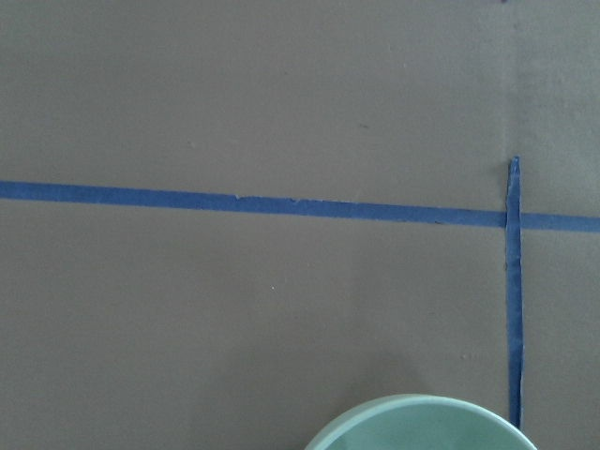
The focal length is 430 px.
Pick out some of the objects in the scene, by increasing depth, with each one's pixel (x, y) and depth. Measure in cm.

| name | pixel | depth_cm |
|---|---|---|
| blue tape strip | [15, 190] | 23.6 |
| blue tape strip | [513, 224] | 26.6 |
| blue tape strip | [536, 221] | 26.8 |

